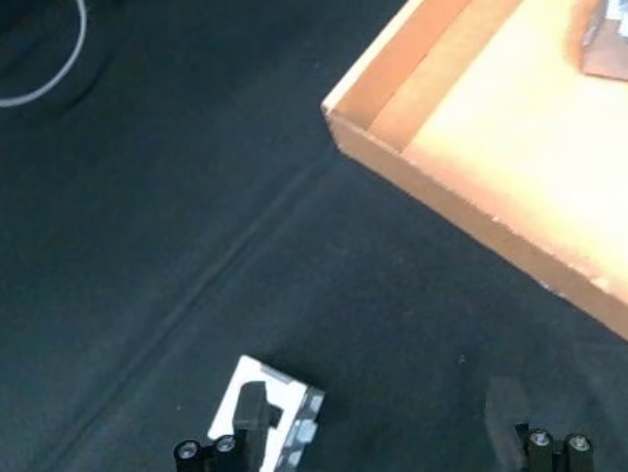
1. I'd like the distance from the camera to the point at (305, 352).
237 mm.
2. Relative to the camera, is the point at (22, 76) farther off than the point at (574, 319)? (Y/N)
Y.
3. Straight-line distance, the point at (574, 319) to the point at (118, 362)?
200 mm.
